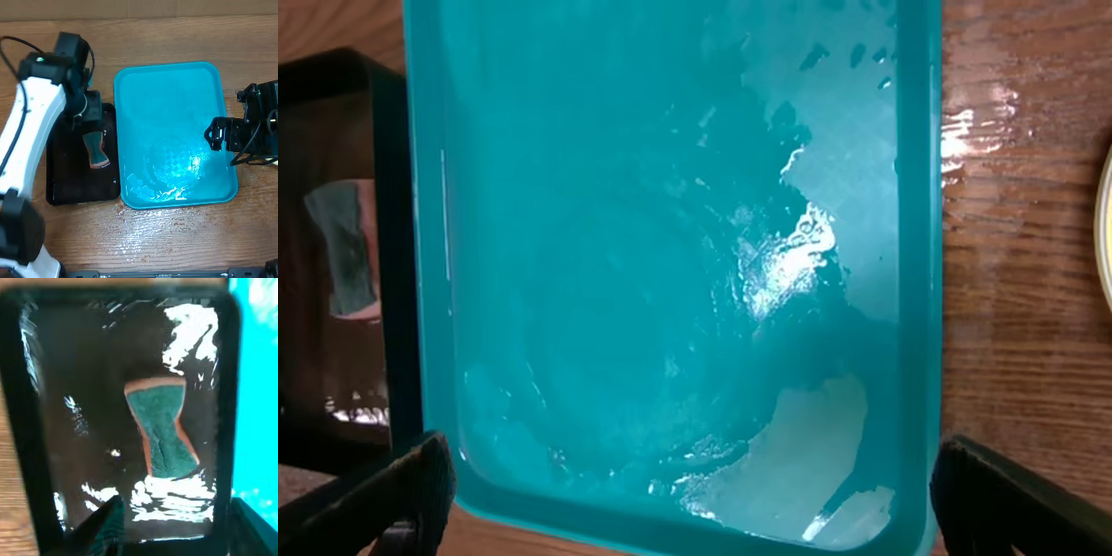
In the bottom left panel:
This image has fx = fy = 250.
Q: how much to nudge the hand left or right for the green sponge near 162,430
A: 1.2 centimeters to the left
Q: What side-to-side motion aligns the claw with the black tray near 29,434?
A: 13.8 centimeters to the left
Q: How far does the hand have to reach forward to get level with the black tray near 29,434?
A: 13.5 centimeters
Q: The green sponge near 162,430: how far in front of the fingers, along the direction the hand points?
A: 13.1 centimeters
